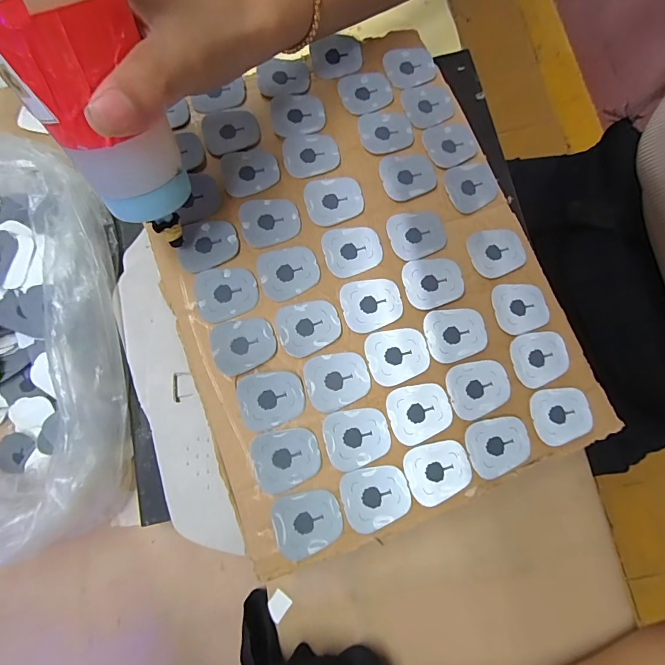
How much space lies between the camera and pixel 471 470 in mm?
234

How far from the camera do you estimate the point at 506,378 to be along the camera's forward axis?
24.5 cm

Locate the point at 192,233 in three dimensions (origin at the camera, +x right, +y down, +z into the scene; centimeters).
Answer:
(-9.2, -6.5, 25.7)

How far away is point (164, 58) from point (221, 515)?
0.755 ft

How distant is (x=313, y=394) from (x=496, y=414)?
0.114 metres

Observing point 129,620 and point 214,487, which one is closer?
point 214,487

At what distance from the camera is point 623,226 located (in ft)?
1.107

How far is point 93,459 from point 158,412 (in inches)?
2.01

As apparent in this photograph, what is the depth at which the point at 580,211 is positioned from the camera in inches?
14.40

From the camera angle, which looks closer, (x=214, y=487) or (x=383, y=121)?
(x=214, y=487)

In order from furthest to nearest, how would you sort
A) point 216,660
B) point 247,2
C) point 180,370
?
1. point 216,660
2. point 180,370
3. point 247,2

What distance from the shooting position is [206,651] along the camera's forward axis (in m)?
0.272

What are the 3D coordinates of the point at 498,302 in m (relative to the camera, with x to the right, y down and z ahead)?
(0.110, -0.020, 0.259)

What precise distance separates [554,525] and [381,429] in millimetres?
149

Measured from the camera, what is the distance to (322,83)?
0.953 feet

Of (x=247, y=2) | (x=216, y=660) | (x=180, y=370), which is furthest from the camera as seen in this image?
(x=216, y=660)

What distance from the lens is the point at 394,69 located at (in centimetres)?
29.8

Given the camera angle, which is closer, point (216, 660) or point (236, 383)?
point (236, 383)

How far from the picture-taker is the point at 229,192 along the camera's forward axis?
0.266 m

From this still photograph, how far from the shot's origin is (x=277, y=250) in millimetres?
257

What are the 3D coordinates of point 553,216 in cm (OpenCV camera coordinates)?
(23.3, -12.3, 41.4)

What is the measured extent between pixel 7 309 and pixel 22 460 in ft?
0.367

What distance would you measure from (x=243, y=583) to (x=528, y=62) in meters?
1.488
